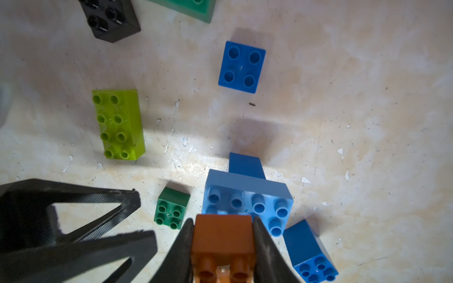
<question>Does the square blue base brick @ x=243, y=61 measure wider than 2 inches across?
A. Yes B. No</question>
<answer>B</answer>
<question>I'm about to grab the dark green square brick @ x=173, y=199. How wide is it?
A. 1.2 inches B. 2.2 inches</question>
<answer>A</answer>
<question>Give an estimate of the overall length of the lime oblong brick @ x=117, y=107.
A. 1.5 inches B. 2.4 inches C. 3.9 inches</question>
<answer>B</answer>
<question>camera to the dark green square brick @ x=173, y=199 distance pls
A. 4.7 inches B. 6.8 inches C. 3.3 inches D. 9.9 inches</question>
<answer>B</answer>
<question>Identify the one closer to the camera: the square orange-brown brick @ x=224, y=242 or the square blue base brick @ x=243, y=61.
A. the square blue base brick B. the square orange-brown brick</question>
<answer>B</answer>
